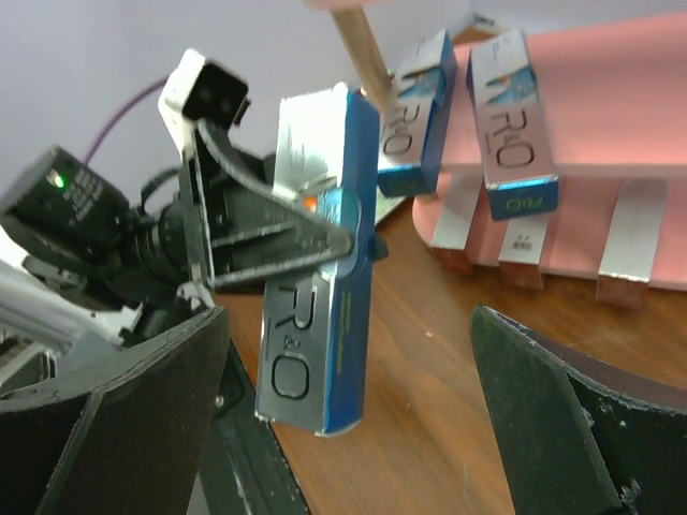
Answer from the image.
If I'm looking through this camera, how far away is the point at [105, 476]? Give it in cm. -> 7.6
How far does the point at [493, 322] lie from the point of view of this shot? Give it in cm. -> 12.9
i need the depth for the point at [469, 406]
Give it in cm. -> 45.0
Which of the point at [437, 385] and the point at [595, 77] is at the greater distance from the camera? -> point at [437, 385]
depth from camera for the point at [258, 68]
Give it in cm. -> 71.5
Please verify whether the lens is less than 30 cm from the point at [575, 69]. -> no
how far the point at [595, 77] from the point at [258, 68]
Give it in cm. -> 53.9
